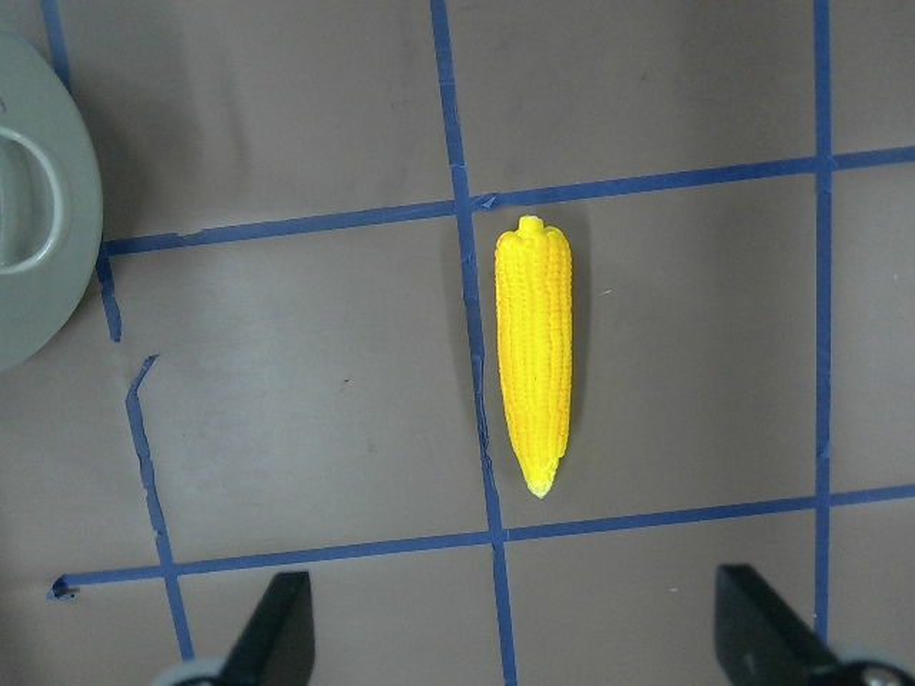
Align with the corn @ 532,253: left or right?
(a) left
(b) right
(b)
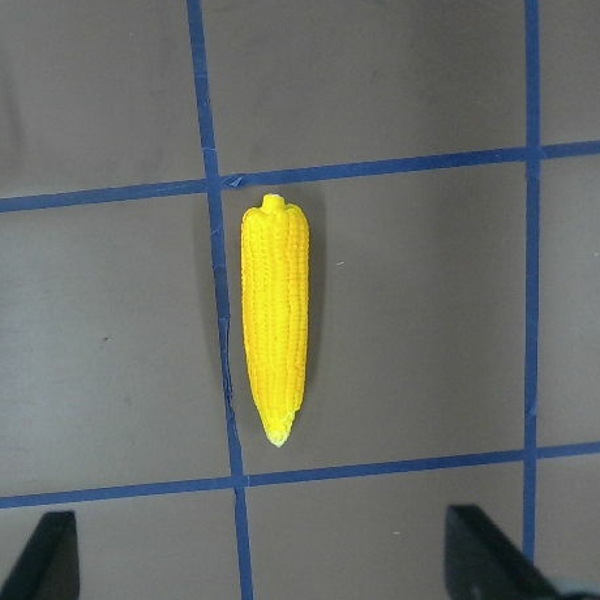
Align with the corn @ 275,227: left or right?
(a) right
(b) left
(a)
